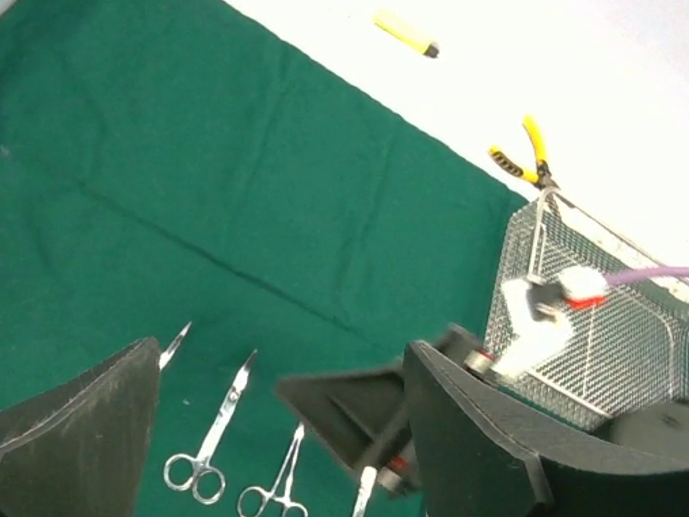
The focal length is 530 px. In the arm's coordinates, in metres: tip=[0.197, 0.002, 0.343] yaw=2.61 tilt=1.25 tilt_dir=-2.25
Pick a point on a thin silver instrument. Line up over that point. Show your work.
Thin silver instrument: at (200, 462)
Spot straight below the gripper: (134, 434)
Gap right in the picture ~ 0.056 m
Gap up in the picture ~ -0.020 m
Picture right, in the arm's axes = (cos(yaw), sin(yaw)) = (cos(2.61), sin(2.61)) = (-0.862, 0.507)
Picture up, in the arm's axes = (-sin(yaw), cos(yaw)) = (-0.507, -0.862)
Move = gap right * picture right + gap up * picture up = 0.056 * (-0.862, 0.507) + (-0.020) * (-0.507, -0.862) = (-0.038, 0.046) m
Target = tip + move = (0.197, 0.002) + (-0.038, 0.046) = (0.159, 0.048) m
Distance to move = sqrt((-0.038)**2 + 0.046**2) = 0.060 m
Already lined up (within 0.02 m)? 0.060 >= 0.02, so no
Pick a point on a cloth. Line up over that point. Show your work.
Cloth: at (130, 168)
Spot straight below the gripper: (134, 434)
Gap right in the picture ~ -0.029 m
Gap up in the picture ~ 0.242 m
Picture right, in the arm's axes = (cos(yaw), sin(yaw)) = (cos(2.61), sin(2.61)) = (-0.862, 0.507)
Picture up, in the arm's axes = (-sin(yaw), cos(yaw)) = (-0.507, -0.862)
Move = gap right * picture right + gap up * picture up = -0.029 * (-0.862, 0.507) + 0.242 * (-0.507, -0.862) = (-0.098, -0.223) m
Target = tip + move = (0.197, 0.002) + (-0.098, -0.223) = (0.099, -0.221) m
Distance to move = sqrt((-0.098)**2 + (-0.223)**2) = 0.244 m
Already lined up (within 0.02 m)? 0.244 >= 0.02, so no
